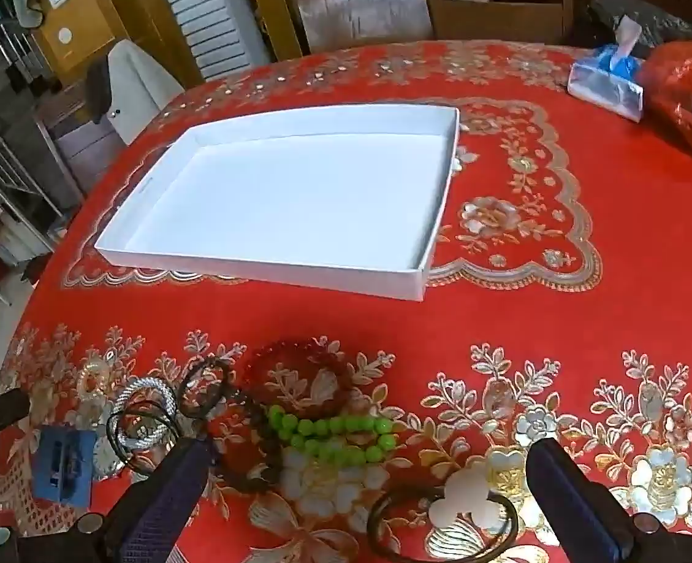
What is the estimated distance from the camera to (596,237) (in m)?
0.293

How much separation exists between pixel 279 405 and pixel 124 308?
0.165m

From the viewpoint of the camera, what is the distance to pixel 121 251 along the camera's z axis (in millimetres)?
296

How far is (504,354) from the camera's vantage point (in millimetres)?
221

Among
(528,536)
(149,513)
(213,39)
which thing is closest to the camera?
(149,513)

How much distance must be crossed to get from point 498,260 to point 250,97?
1.644 feet

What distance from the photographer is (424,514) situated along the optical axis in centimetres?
16.1

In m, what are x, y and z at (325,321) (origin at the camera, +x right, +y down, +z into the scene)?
(-0.013, 0.026, 0.248)

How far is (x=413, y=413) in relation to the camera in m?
0.201

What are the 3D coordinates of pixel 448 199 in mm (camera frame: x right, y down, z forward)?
(92, -76, 331)

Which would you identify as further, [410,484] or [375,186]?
[375,186]

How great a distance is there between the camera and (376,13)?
82.6 centimetres

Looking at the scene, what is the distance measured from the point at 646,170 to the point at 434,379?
39.7cm

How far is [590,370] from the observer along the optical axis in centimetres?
20.7

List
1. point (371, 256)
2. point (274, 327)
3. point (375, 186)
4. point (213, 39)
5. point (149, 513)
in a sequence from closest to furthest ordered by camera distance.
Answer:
1. point (149, 513)
2. point (274, 327)
3. point (371, 256)
4. point (375, 186)
5. point (213, 39)

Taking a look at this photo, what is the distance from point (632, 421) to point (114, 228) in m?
0.477

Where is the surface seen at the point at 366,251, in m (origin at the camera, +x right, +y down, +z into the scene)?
(0.015, -0.023, 0.287)

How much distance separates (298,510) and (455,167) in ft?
1.110

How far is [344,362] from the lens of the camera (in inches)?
8.92

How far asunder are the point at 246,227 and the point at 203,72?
1041 mm

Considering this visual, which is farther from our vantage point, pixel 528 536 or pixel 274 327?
pixel 274 327

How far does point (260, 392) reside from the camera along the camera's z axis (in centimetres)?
21.6

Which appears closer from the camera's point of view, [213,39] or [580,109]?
[580,109]
